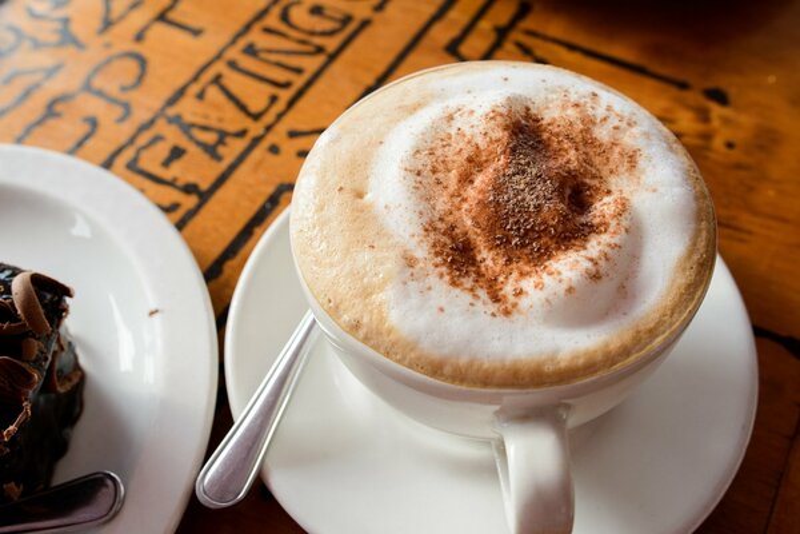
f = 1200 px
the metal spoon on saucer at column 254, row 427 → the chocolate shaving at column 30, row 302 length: 0.068 m
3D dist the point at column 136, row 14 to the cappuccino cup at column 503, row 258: 0.239 m
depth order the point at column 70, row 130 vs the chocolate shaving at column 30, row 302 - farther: the point at column 70, row 130
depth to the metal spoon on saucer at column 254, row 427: 0.325 m
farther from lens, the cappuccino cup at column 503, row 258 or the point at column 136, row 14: the point at column 136, row 14
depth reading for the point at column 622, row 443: 0.330 m
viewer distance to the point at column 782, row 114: 0.433 m
